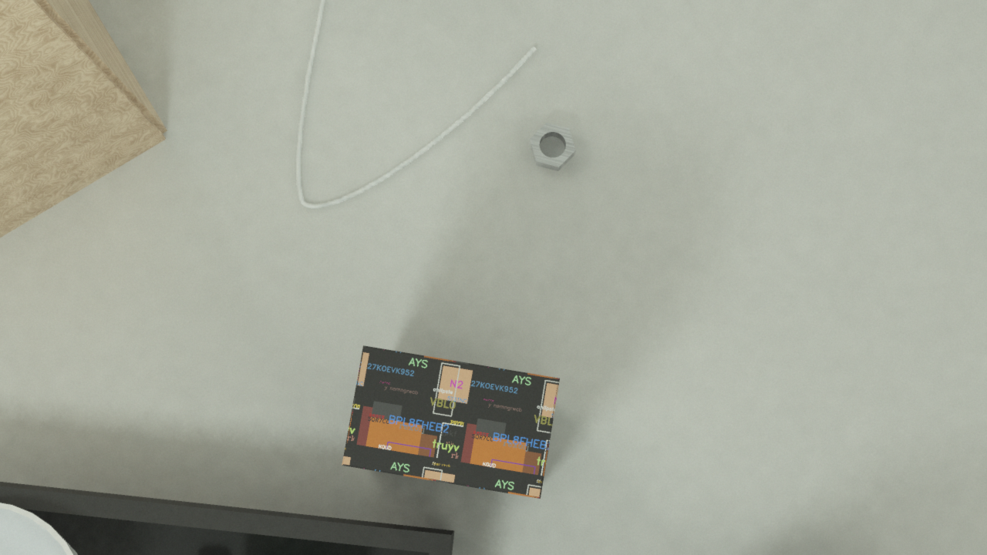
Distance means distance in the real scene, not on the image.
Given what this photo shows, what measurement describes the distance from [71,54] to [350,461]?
24.9 centimetres

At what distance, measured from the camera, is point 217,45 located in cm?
101.0

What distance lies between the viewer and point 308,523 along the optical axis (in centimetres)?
89.7

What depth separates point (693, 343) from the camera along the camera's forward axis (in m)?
0.99

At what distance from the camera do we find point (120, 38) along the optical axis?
101.0cm

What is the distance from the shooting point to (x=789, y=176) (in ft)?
3.28

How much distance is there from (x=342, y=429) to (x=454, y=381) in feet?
0.63

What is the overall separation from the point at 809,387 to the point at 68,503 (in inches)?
17.77

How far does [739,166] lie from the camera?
1.00 meters

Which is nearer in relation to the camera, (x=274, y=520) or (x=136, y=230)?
(x=274, y=520)

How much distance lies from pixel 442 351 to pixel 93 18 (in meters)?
0.29

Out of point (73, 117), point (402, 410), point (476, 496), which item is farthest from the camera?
point (476, 496)

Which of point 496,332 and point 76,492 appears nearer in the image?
point 76,492

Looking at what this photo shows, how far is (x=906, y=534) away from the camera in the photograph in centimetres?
97.1

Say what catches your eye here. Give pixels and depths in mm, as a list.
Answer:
- nut [554, 132]: 991 mm

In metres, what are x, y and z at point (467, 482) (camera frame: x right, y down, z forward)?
(-0.013, 0.104, 0.799)

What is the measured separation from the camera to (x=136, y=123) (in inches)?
37.15

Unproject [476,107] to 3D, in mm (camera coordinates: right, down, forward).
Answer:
(-11, -108, 1002)
